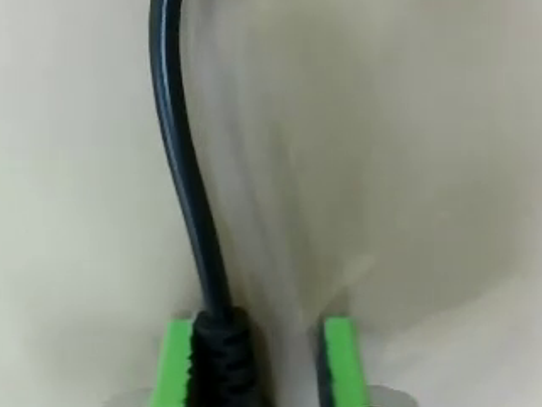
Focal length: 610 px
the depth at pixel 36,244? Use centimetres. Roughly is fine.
Somewhere near 15 centimetres.
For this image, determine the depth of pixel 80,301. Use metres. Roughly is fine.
About 0.16 metres.
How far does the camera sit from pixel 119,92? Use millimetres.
About 135 millimetres from the camera.
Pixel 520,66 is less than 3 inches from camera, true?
no
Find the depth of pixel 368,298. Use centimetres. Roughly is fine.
15 centimetres.
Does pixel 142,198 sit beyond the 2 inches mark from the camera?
yes
